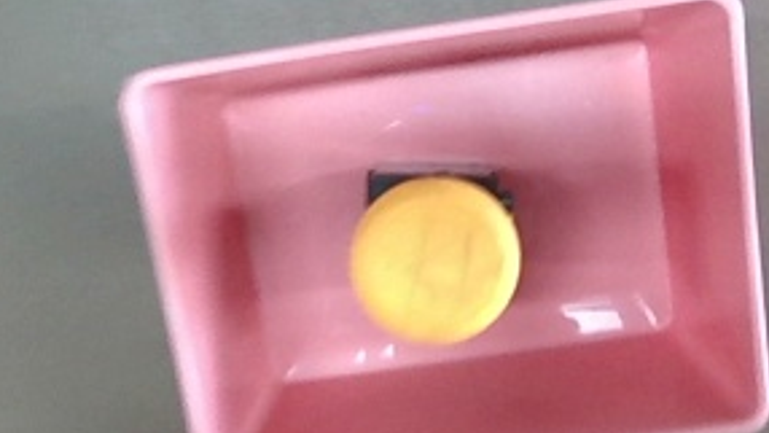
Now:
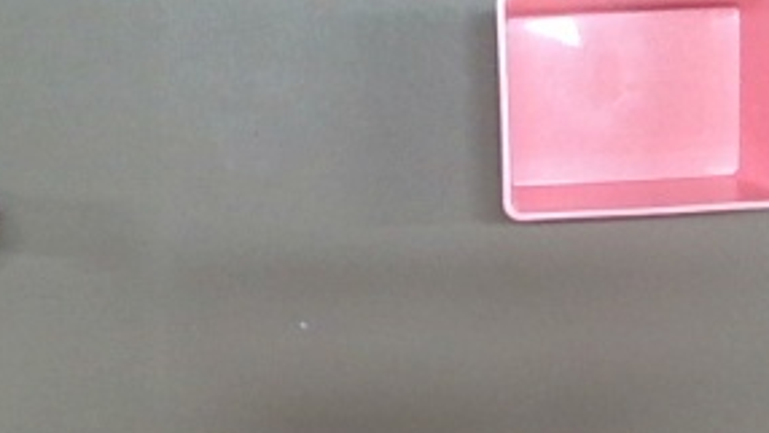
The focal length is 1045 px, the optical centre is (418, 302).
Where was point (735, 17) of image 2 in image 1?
[640, 59]
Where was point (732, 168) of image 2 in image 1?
[661, 318]
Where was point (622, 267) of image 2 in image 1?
out of view
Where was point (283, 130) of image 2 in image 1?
out of view
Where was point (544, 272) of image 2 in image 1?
out of view
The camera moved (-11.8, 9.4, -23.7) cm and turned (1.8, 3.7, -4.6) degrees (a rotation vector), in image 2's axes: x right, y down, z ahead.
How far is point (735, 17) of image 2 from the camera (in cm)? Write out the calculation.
Same point in image 1: (640, 59)
Lens distortion: small
With the camera's turn undone = (640, 59) rotated by (-1.8, -3.7, 4.6) degrees = (586, 112)
Shift in x = 586 - 735 = -149 px
Pixels from centre = 586 - 418 = 168 px
Depth = (focal length * move right - pixels from centre * move ahead) / shift = (1045 * (-11.8) - 168 * (-23.7)) / (-149) = (-12331 - (-3981.6)) / (-149) = -8349.4 / (-149) = 56.0 cm
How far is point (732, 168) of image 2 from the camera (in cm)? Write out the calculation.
Same point in image 1: (661, 318)
Lens distortion: small
With the camera's turn undone = (661, 318) rotated by (-1.8, -3.7, 4.6) degrees = (588, 367)
Shift in y = 367 - 168 = 199 px
Pixels from centre = 367 - 302 = 65 px
Depth = (focal length * move down - pixels from centre * move ahead) / shift = (1045 * 9.4 - 65 * (-23.7)) / 199 = (9823 - (-1540.5)) / 199 = 11363.5 / 199 = 57.1 cm
